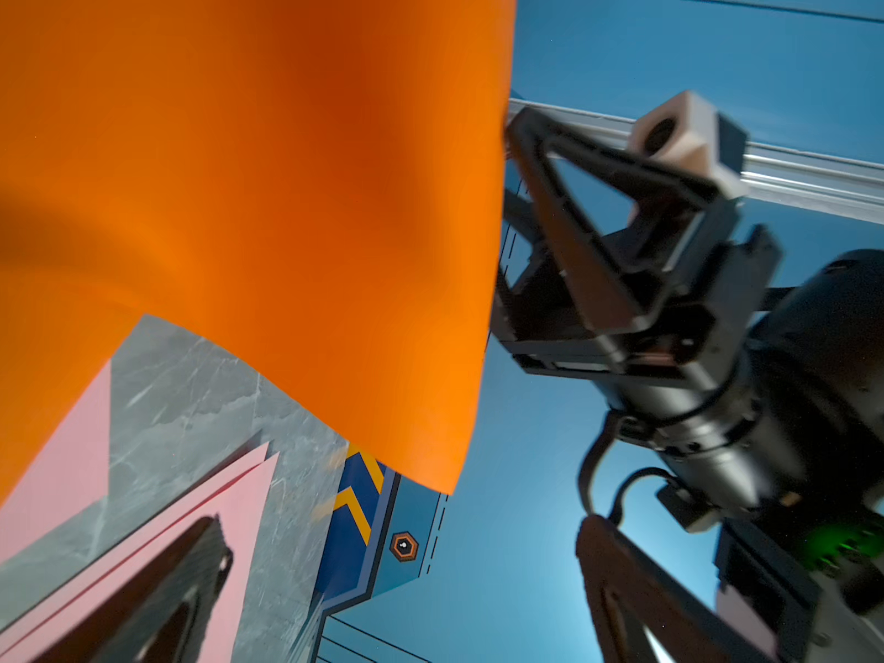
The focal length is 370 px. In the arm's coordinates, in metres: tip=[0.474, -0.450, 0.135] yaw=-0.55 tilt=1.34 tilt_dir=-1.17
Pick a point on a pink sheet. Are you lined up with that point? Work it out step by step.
Pink sheet: pixel (63, 484)
Spot straight below the gripper: (44, 410)
Offset right in the image ≈ -0.018 m (as if seen from straight overhead; perspective puts the point's pixel right of the landing spot)
Offset up in the image ≈ -0.023 m
Image right, in the arm's axes = (cos(yaw), sin(yaw)) = (cos(-0.55), sin(-0.55)) = (0.853, -0.523)
Image up, in the arm's axes = (-sin(yaw), cos(yaw)) = (0.523, 0.853)
Move = offset right · image right + offset up · image up = -0.018 · (0.853, -0.523) + (-0.023) · (0.523, 0.853) = (-0.027, -0.010) m
Target = tip + move = (0.474, -0.450) + (-0.027, -0.010) = (0.447, -0.460) m
Distance to move = √((-0.027)² + (-0.010)²) = 0.029 m
Lined up (within 0.02 m)? 0.029 ≥ 0.02, so no
